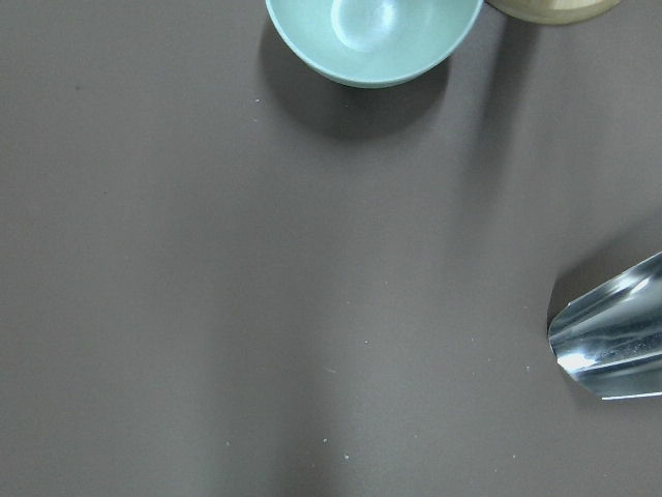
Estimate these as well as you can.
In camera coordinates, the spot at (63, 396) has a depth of 350mm.
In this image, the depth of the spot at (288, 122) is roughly 343mm.
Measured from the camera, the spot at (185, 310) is 347mm away.
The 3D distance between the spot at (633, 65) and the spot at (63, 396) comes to 471mm.
